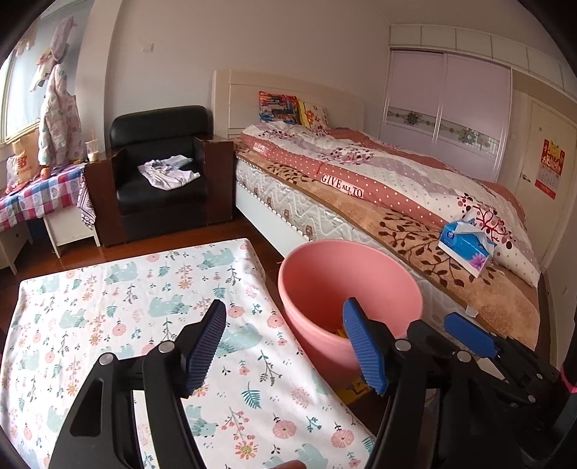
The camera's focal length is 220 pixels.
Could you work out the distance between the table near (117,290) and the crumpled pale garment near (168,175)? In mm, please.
1047 millimetres
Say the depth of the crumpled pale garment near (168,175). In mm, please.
1131 millimetres
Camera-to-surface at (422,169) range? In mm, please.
658 millimetres
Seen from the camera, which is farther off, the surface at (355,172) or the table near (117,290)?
the surface at (355,172)
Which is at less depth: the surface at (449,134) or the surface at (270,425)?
the surface at (270,425)
